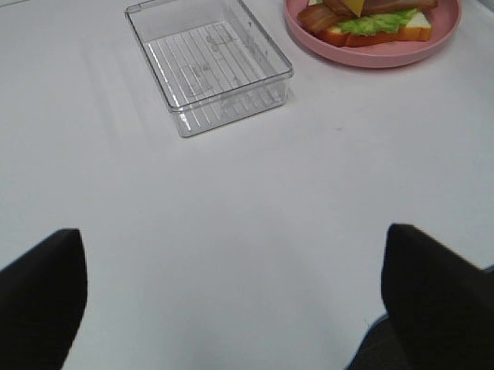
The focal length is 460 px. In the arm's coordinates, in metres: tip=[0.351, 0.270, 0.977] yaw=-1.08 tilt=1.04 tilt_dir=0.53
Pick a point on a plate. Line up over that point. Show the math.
Plate: at (395, 54)
Spot straight below the gripper: below the image
Gap right in the image ≈ 0.168 m
Gap up in the image ≈ 0.333 m
Image right, in the arm's axes = (cos(yaw), sin(yaw)) = (cos(-1.08), sin(-1.08)) = (0.471, -0.882)
Image up, in the arm's axes = (-sin(yaw), cos(yaw)) = (0.882, 0.471)
Move = gap right × image right + gap up × image up = 0.168 × (0.471, -0.882) + 0.333 × (0.882, 0.471) = (0.373, 0.009) m
New position = tip + move = (0.351, 0.270) + (0.373, 0.009) = (0.724, 0.279) m
Length of the move = √(0.373² + 0.009²) = 0.373 m
Already lined up (within 0.02 m)? 0.373 ≥ 0.02, so no
